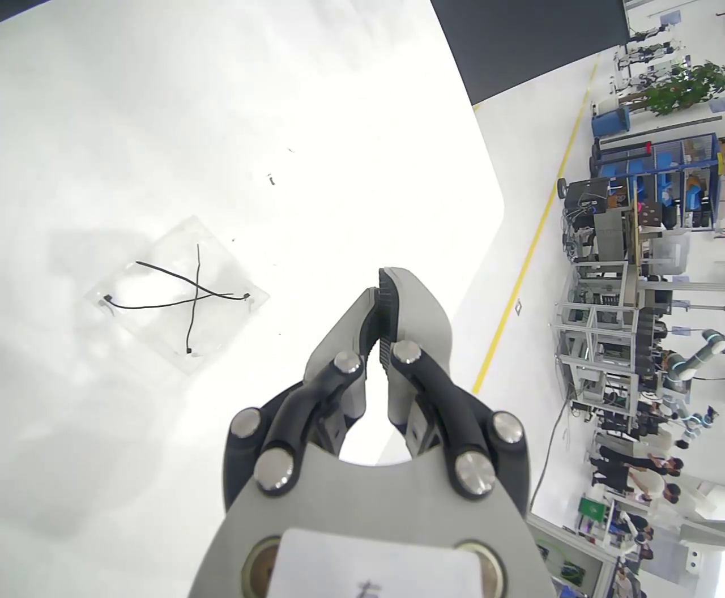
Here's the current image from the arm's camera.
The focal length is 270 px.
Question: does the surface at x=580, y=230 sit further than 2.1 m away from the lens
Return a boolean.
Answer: true

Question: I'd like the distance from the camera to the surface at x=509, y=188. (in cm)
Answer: 261.4 cm

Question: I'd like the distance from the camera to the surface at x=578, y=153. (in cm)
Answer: 437.1 cm

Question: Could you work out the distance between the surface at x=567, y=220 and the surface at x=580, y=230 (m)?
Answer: 0.360 m

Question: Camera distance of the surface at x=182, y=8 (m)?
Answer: 0.221 m

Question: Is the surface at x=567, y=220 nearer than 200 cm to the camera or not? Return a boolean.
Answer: false

